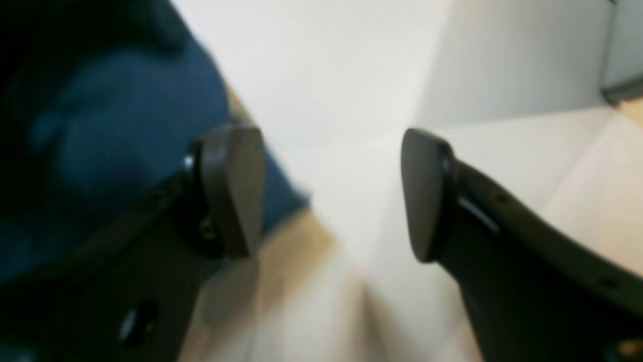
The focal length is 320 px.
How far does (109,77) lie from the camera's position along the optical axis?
0.190m

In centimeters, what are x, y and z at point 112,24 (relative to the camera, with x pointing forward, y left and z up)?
(18.8, 12.4, 9.3)

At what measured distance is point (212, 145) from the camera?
8.0 cm

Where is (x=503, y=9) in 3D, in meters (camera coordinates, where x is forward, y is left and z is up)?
(0.261, -0.156, 0.147)

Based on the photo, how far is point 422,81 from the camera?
9.55 inches

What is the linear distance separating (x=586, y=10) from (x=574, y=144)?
0.425 ft

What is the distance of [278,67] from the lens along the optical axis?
0.222 meters

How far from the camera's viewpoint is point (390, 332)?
223mm

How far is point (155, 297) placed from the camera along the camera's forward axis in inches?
2.79

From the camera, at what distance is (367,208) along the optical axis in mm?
226

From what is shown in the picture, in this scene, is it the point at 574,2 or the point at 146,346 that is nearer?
the point at 146,346

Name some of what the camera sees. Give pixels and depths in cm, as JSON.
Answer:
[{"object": "t-shirt", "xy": [105, 127], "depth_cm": 18.7}, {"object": "grey panel", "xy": [641, 23], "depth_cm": 23.8}]

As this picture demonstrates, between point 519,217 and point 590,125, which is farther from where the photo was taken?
point 590,125

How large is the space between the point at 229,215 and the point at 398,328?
0.613 feet

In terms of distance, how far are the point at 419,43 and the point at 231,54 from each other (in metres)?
0.144

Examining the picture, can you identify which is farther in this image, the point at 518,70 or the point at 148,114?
the point at 518,70

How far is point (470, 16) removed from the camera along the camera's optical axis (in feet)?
0.835

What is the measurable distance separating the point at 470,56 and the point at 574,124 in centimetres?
11.2
